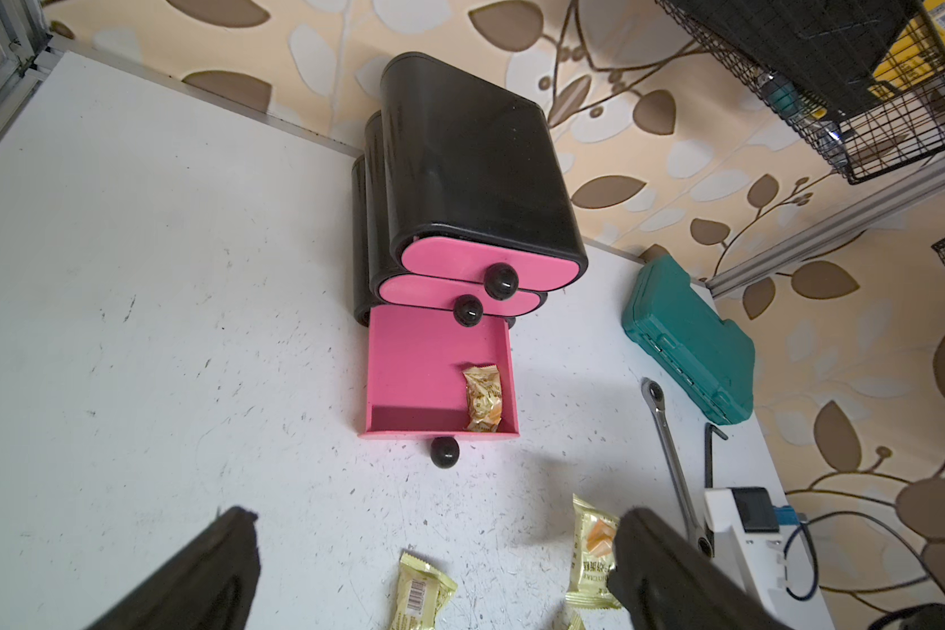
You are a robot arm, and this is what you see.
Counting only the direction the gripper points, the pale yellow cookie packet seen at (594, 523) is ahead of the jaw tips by 17 cm.
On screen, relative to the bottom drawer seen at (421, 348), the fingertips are lower.
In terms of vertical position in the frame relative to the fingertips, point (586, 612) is further down.
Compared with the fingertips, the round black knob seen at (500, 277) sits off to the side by 5 cm to the right.
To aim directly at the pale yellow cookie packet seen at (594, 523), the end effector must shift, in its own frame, down.
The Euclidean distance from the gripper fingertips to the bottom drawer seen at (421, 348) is 34 cm.
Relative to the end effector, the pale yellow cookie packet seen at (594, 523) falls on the right.
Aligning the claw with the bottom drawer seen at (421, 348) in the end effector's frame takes 2 cm to the left and 14 cm down.
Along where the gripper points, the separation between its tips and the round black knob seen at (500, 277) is 24 cm.
